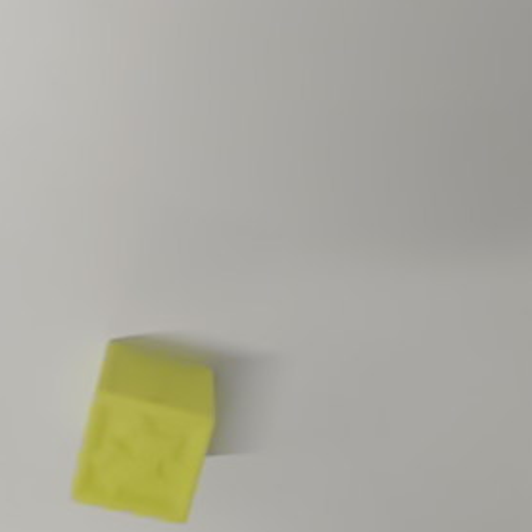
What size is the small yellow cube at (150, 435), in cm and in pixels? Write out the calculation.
Actual size: about 8.1 cm
Endpoints: (133, 513), (172, 343)
Size in pixels = sqrt((172 - 133)^2 + (513 - 343)^2) = 174 px
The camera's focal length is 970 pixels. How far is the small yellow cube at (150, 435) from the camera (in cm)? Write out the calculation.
Depth = focal length * actual size / size in pixels = 970 * 8.1 / 174 = 45.2 cm
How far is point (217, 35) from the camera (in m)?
0.440
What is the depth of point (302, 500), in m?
0.499
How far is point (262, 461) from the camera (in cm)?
49.4
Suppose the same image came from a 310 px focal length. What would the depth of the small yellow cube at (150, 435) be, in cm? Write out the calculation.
Depth = focal length * actual size / size in pixels = 310 * 8.1 / 174 = 14.4 cm
